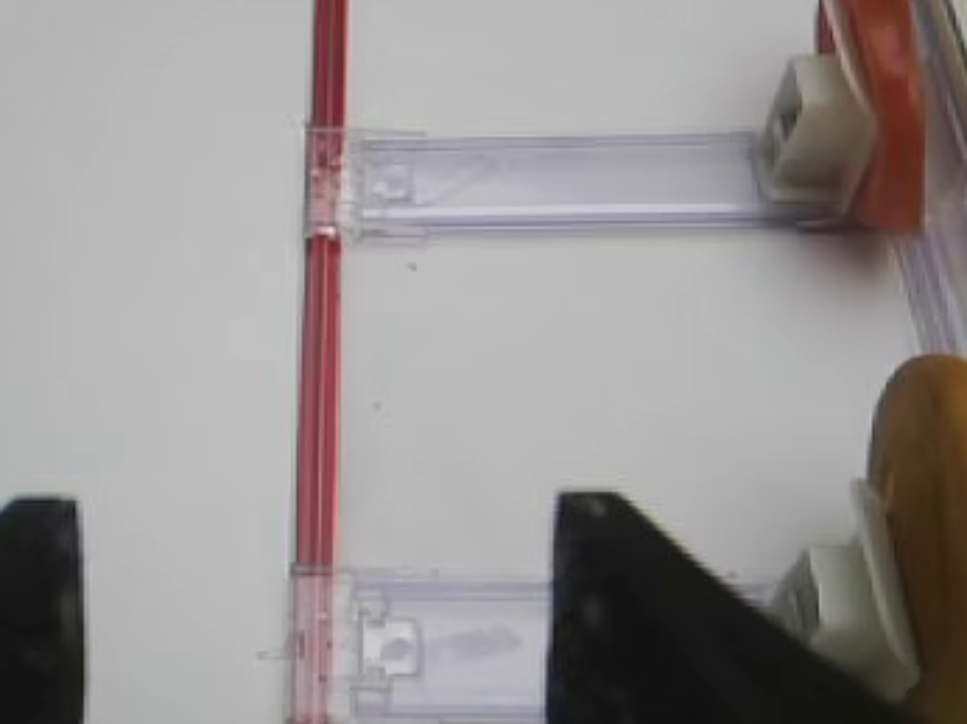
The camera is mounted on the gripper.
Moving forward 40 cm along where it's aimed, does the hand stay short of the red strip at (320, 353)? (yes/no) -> No
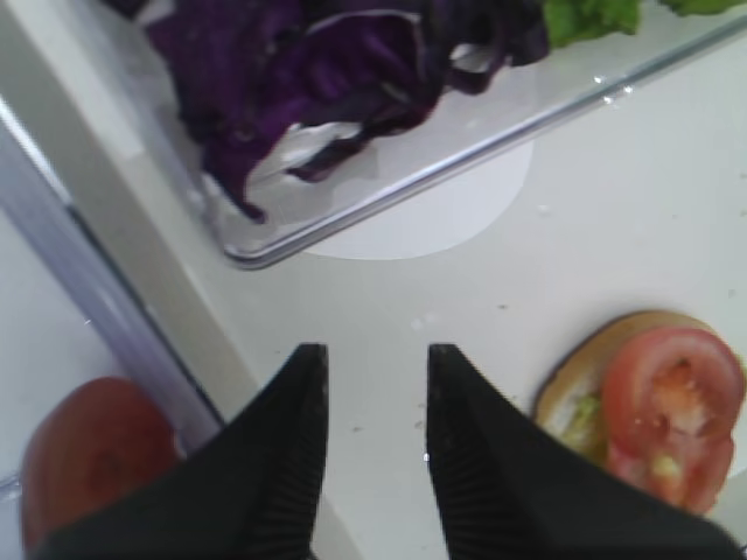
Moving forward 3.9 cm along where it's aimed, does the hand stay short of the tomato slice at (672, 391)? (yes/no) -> Yes
